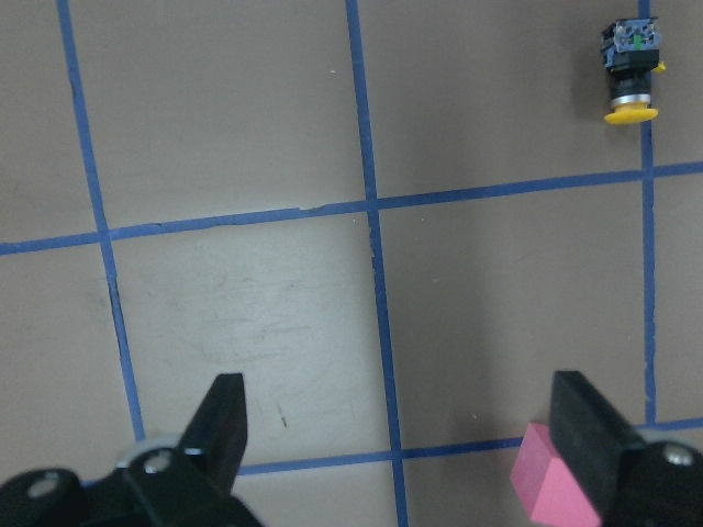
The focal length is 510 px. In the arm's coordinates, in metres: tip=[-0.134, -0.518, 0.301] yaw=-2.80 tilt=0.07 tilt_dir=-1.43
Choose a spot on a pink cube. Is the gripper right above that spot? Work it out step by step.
Pink cube: pixel (553, 499)
Where the gripper would land: (376, 258)
Error right in the image: about 0.142 m
Error up in the image: about -0.199 m
Image right, in the arm's axes = (cos(yaw), sin(yaw)) = (cos(-2.80), sin(-2.80)) = (-0.942, -0.335)
Image up, in the arm's axes = (-sin(yaw), cos(yaw)) = (0.335, -0.942)
Move = error right * image right + error up * image up = 0.142 * (-0.942, -0.335) + (-0.199) * (0.335, -0.942) = (-0.200, 0.140) m
Goal = tip + move = (-0.134, -0.518) + (-0.200, 0.140) = (-0.334, -0.378) m
Distance to move = sqrt((-0.200)^2 + 0.140^2) = 0.244 m
Lined up (within 0.02 m)? 0.244 >= 0.02, so no
